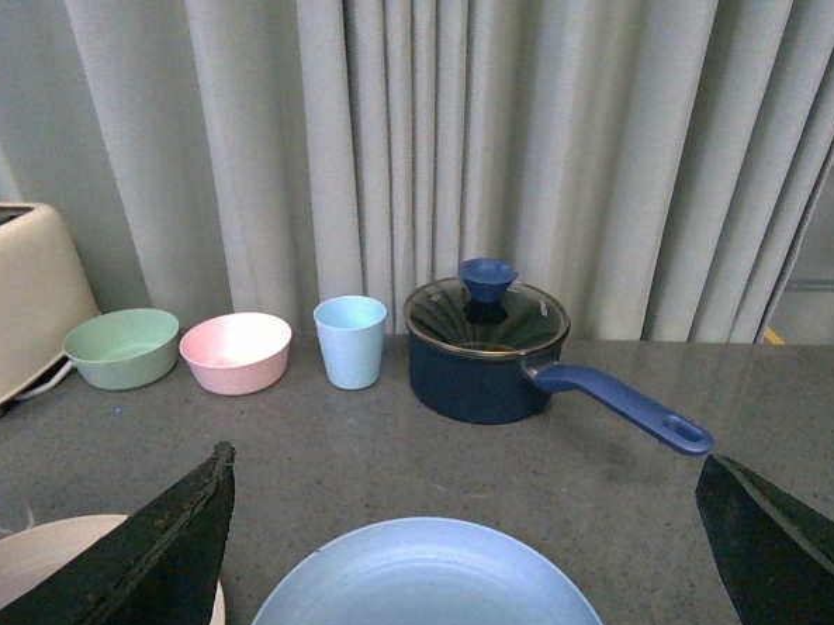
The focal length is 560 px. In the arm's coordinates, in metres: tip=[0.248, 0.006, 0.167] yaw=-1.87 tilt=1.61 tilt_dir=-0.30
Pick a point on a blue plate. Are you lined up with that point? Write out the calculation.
Blue plate: pixel (429, 607)
Spot straight below the gripper: below the picture
Gap right in the picture ≈ -0.007 m
Gap up in the picture ≈ 0.176 m
Picture right, in the arm's axes = (cos(yaw), sin(yaw)) = (cos(-1.87), sin(-1.87)) = (-0.295, -0.956)
Picture up, in the arm's axes = (-sin(yaw), cos(yaw)) = (0.956, -0.295)
Move = gap right × picture right + gap up × picture up = -0.007 × (-0.295, -0.956) + 0.176 × (0.956, -0.295) = (0.170, -0.045) m
Goal = tip + move = (0.248, 0.006) + (0.170, -0.045) = (0.418, -0.039) m
Length of the move = √(0.170² + (-0.045)²) = 0.176 m
Lined up (within 0.02 m)? 0.176 ≥ 0.02, so no
